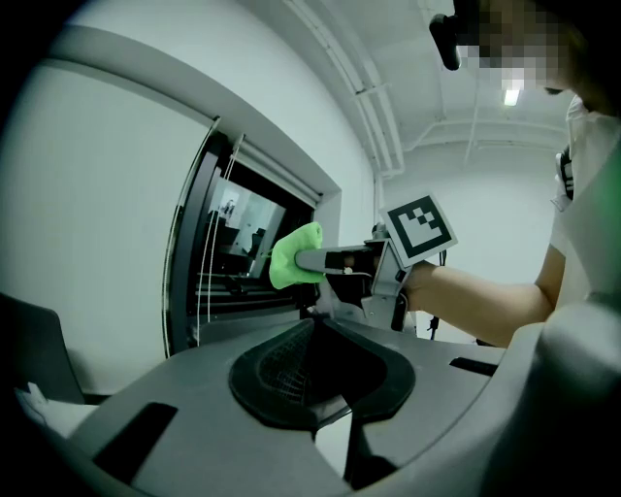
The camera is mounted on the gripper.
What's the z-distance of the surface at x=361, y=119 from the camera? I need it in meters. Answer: 1.344
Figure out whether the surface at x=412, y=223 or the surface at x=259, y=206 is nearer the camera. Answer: surface at x=412, y=223
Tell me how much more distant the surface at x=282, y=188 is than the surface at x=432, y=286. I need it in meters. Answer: 0.752
